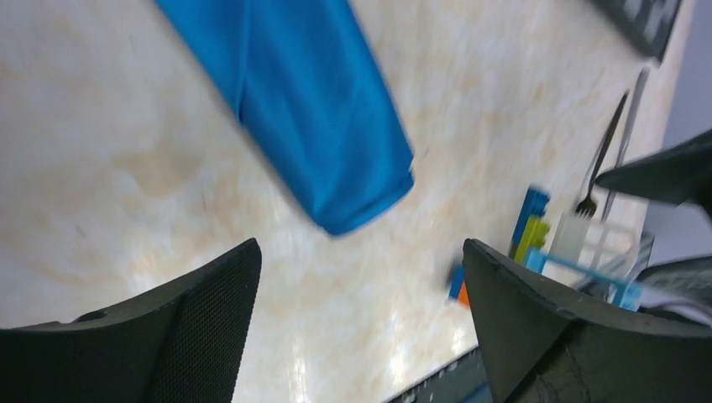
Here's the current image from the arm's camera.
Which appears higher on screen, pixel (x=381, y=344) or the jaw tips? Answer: the jaw tips
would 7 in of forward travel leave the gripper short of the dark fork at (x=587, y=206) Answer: yes
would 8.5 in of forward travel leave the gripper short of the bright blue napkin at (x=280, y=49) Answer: no
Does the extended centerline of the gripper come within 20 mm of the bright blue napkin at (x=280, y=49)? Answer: no
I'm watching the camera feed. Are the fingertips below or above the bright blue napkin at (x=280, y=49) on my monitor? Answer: below
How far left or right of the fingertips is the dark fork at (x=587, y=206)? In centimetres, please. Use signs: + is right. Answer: 29.6
